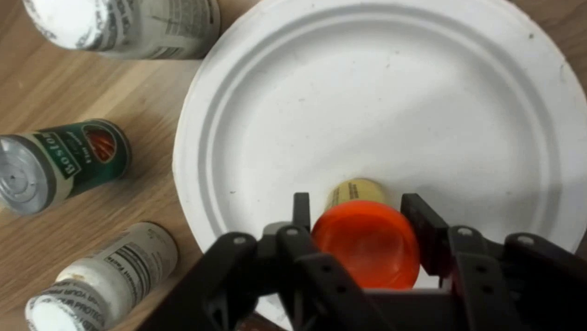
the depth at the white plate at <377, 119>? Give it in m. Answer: ~0.188 meters
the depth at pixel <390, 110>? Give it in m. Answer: ~0.185 meters
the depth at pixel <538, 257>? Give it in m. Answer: ~0.108 meters
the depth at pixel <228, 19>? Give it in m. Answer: ~0.196 meters
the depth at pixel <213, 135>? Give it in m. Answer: ~0.198 meters
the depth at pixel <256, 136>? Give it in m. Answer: ~0.201 meters
